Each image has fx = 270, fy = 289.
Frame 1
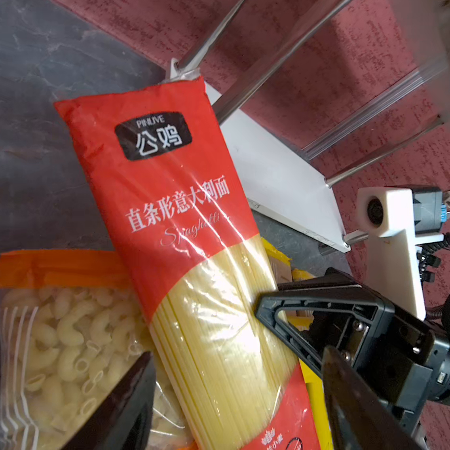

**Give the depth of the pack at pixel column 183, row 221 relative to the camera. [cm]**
15.5

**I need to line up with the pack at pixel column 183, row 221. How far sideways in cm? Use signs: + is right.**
-3.1

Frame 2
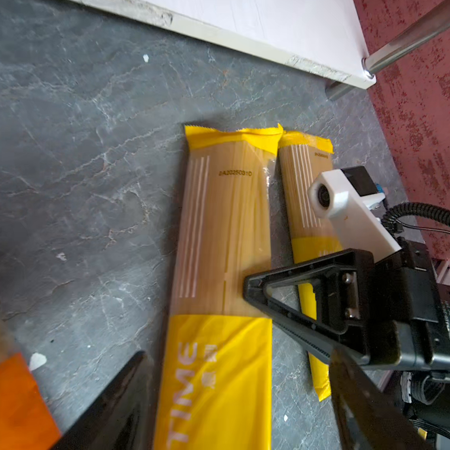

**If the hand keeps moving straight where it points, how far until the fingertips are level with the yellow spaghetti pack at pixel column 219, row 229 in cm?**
11.0

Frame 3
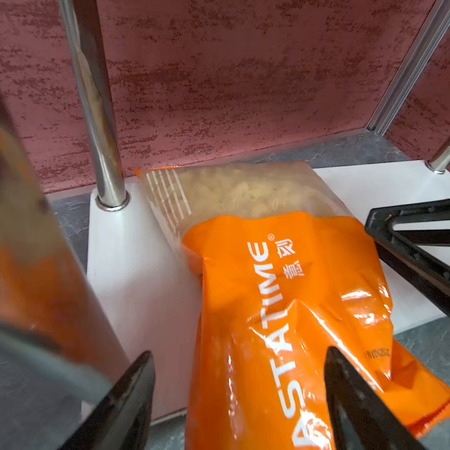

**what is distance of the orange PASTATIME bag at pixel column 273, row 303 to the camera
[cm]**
16.2

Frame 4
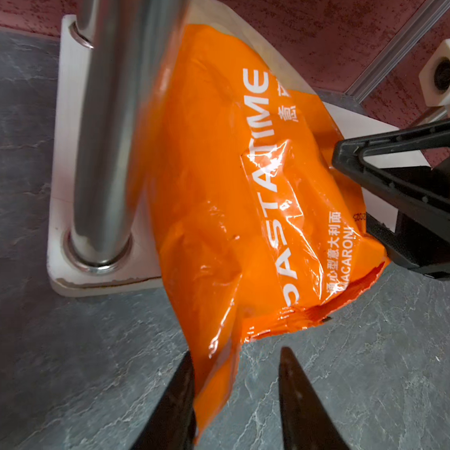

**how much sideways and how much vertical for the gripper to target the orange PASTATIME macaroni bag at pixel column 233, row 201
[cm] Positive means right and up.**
(-0.2, 4.0)

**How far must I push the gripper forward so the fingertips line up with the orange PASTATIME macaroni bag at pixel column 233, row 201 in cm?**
4.3

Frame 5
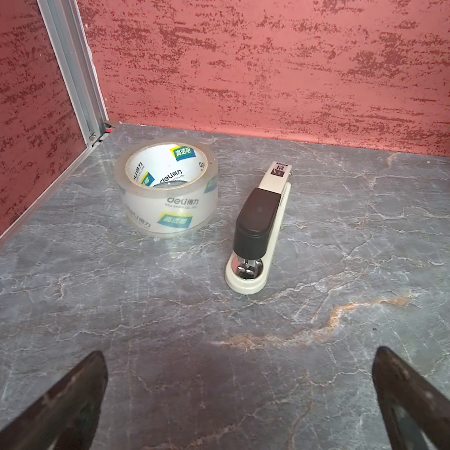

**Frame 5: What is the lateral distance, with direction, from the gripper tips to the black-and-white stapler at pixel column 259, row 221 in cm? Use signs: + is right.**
1.7

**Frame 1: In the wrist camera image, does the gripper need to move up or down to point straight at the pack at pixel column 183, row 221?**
up

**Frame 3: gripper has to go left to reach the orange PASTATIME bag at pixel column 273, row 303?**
no

